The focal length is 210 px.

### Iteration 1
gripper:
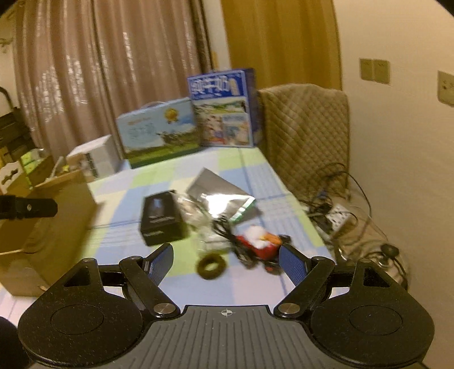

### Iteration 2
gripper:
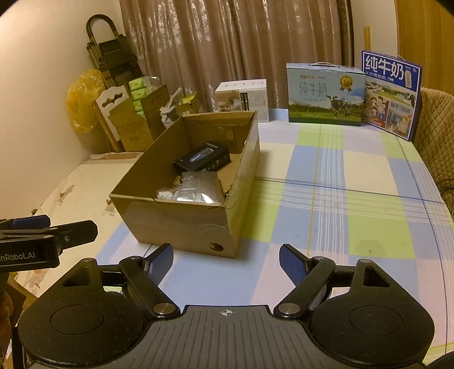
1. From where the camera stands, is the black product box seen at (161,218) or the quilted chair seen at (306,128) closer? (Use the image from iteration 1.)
The nearer one is the black product box.
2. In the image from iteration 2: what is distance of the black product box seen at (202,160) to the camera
512 mm or so.
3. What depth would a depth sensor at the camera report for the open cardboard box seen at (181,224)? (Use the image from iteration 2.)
317 mm.
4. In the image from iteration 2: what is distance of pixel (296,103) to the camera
The depth is 640 mm.
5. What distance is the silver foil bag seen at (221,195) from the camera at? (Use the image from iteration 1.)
Depth: 440 mm.
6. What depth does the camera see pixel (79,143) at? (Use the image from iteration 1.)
1518 mm.
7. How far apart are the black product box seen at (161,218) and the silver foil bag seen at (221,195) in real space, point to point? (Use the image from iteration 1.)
Approximately 130 mm.
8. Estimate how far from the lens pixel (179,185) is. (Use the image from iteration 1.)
I'd say 590 mm.
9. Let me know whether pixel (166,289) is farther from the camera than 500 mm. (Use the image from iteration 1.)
no
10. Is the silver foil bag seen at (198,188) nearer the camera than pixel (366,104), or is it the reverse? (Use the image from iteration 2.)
That would be the silver foil bag seen at (198,188).
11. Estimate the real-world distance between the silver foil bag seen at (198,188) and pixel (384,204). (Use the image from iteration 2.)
Approximately 395 mm.
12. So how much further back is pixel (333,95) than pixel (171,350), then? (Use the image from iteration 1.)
710 mm, approximately.
